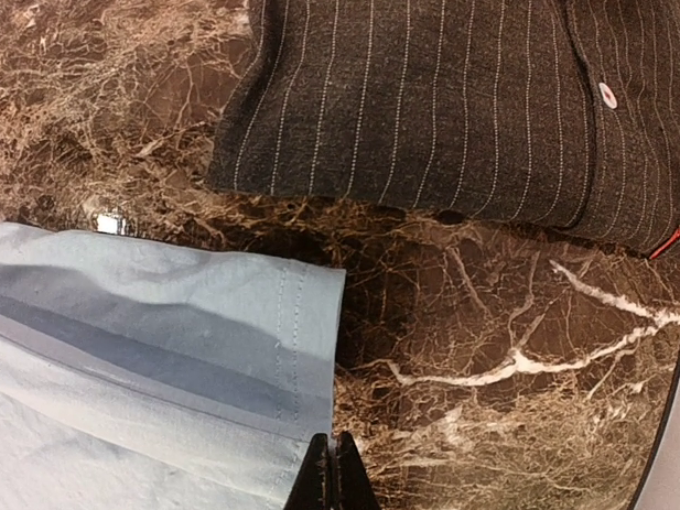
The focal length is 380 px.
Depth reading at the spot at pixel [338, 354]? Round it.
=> The spot at pixel [338, 354] sits about 6in away.
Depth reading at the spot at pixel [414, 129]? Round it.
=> The spot at pixel [414, 129] sits about 4in away.
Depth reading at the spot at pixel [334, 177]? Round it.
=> The spot at pixel [334, 177] sits about 4in away.
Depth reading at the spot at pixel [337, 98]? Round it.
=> The spot at pixel [337, 98] sits about 4in away.
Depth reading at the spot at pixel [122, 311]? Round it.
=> The spot at pixel [122, 311] sits about 5in away.
